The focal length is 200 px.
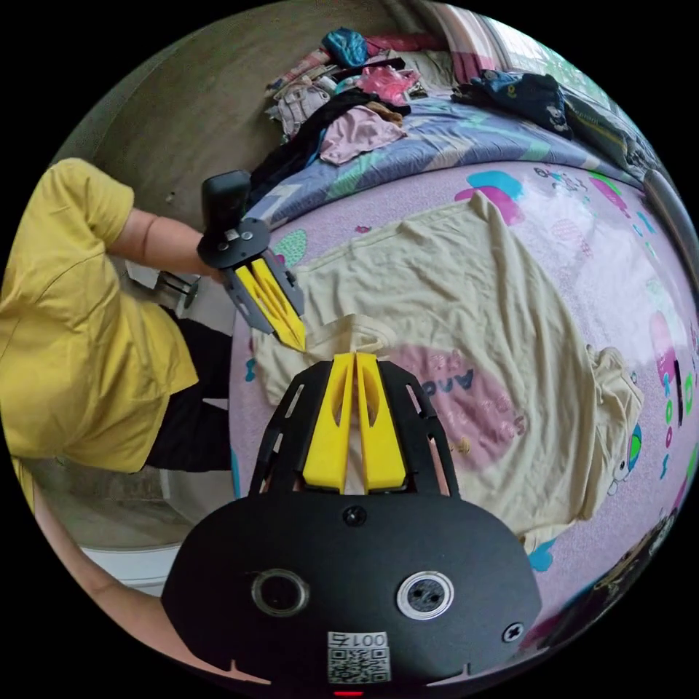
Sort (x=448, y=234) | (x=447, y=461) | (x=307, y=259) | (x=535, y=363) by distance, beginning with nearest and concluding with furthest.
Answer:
(x=447, y=461) < (x=535, y=363) < (x=448, y=234) < (x=307, y=259)

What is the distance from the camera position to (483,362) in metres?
0.27

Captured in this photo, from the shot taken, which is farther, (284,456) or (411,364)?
(411,364)

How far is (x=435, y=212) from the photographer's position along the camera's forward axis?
0.38m

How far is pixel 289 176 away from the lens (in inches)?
24.36

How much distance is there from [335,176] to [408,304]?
50.0 cm

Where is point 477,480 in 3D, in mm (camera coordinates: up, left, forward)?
(-176, -182, 232)

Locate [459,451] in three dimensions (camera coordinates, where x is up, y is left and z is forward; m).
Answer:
(-0.135, -0.156, 0.254)

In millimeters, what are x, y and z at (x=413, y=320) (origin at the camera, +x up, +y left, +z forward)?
(63, -105, 334)

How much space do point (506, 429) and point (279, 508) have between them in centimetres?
30.5

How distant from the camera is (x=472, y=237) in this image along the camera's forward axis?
1.071 ft

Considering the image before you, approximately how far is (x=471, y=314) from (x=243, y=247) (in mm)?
326

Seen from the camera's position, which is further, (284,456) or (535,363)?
(535,363)

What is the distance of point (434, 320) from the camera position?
0.32 m

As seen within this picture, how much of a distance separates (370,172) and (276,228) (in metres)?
0.37

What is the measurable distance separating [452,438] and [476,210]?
464mm

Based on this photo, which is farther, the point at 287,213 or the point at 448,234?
the point at 287,213

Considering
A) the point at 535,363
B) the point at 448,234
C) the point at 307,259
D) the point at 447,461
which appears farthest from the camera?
the point at 307,259

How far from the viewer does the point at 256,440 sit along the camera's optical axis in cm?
40.1

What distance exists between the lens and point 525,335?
24.5cm

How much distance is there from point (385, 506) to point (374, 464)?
0.02m

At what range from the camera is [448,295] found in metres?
0.32

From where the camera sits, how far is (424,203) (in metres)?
0.40
